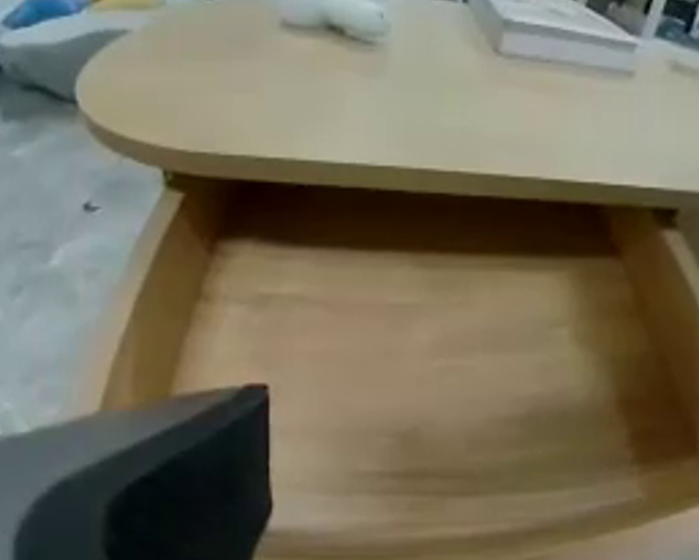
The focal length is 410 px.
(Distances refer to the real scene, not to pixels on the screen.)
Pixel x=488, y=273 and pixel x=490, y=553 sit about 7.7 inches from each other.
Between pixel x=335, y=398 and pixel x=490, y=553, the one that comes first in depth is pixel x=490, y=553.
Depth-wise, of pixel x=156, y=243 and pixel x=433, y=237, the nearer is pixel x=156, y=243.
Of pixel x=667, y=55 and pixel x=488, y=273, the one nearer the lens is pixel x=488, y=273.
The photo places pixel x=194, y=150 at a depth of 8.8 inches.
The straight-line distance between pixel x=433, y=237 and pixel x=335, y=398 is 5.5 inches.
